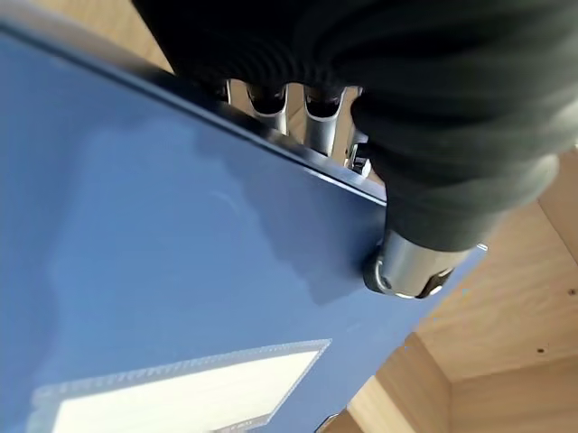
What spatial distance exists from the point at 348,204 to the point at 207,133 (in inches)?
1.81

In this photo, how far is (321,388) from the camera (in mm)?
162

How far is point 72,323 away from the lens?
71mm

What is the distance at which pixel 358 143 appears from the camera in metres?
0.134

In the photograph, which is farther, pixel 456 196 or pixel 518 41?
pixel 456 196

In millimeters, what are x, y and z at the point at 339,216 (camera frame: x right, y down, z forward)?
(14, -5, 89)

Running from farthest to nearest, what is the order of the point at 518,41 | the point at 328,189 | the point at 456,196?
the point at 328,189 > the point at 456,196 > the point at 518,41

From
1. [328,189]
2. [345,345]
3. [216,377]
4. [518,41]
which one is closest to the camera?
[518,41]

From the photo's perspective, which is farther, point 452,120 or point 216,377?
point 216,377

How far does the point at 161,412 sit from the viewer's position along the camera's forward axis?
104 millimetres

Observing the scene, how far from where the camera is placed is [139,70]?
0.184 feet

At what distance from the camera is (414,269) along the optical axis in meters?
0.082

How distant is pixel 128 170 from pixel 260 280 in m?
0.048

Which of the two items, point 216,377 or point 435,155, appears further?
point 216,377

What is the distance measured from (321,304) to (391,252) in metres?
0.042

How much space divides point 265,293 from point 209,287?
19 millimetres

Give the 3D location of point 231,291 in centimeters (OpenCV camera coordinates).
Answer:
(-2.0, 1.8, 8.7)

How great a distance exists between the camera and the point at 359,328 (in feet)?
0.469

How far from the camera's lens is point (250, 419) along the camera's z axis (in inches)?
5.50

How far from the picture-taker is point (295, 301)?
10.4 cm

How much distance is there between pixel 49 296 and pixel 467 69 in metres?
0.095

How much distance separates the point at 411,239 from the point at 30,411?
0.381 ft

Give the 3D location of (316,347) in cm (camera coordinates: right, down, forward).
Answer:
(1.0, 5.4, 13.4)
